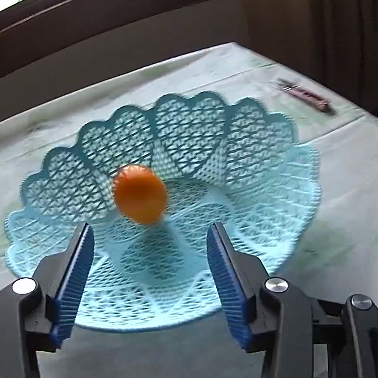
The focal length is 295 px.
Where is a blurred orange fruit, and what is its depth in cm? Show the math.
Pixel: (140, 192)
Endpoints: (140, 165), (140, 223)
Span in the image = 223 - 165 = 58 px
Actual span ≈ 4.5 cm
Depth = focal length × actual span / span in the image = 295 × 4.5 / 58 = 22.9 cm
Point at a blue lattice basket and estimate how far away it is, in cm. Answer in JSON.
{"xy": [271, 187], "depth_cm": 19.3}
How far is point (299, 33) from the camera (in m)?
0.660
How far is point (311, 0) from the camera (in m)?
0.582
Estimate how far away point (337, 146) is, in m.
0.229
